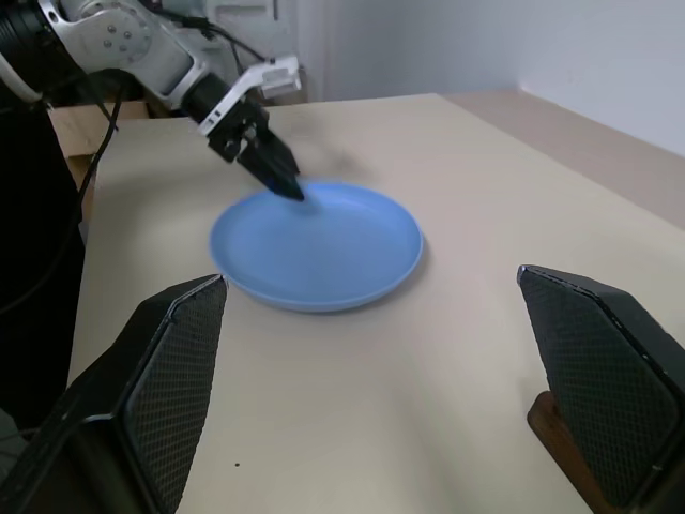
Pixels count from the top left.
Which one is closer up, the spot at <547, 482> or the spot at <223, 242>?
spot at <547, 482>
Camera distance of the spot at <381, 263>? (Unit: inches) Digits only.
14.2
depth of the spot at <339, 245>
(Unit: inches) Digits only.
15.1
